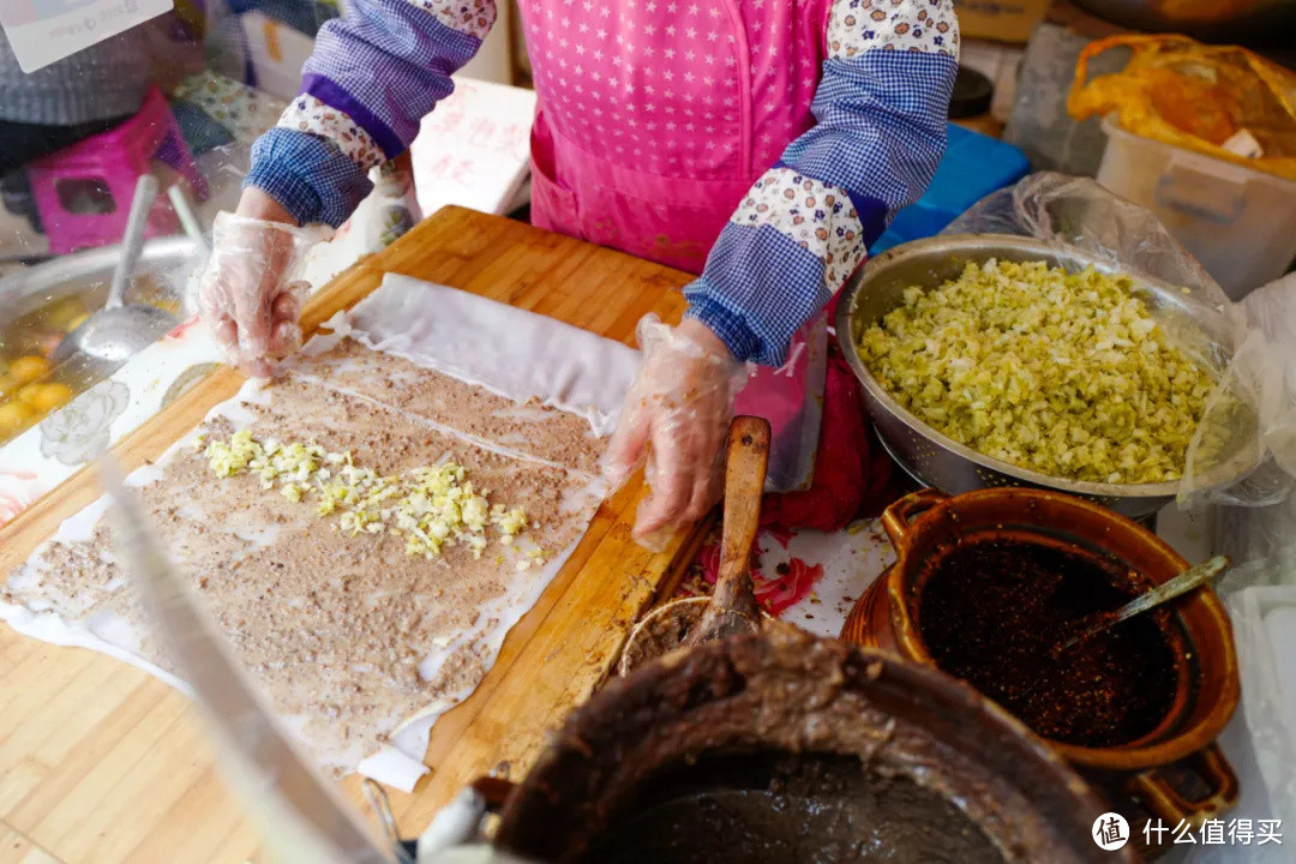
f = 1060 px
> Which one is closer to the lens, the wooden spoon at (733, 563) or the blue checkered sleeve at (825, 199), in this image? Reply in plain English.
Between the wooden spoon at (733, 563) and the blue checkered sleeve at (825, 199), the one more in the foreground is the wooden spoon.
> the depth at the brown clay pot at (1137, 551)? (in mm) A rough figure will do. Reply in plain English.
The range from the camera to the brown clay pot at (1137, 551) is 709 millimeters.
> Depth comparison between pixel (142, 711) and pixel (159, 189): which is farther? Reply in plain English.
Comparing how far pixel (142, 711) and pixel (159, 189) are from the camera, the farther is pixel (159, 189).
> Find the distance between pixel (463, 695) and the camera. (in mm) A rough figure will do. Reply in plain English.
The camera sees pixel (463, 695) at a depth of 781 millimeters.
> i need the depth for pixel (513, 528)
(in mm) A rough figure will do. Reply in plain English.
The picture puts pixel (513, 528) at a depth of 885 millimeters.
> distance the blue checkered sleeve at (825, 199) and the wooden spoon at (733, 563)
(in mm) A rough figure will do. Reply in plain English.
Measured in 3D, the distance from the blue checkered sleeve at (825, 199) to the wooden spoon at (733, 563) is 320 millimeters.
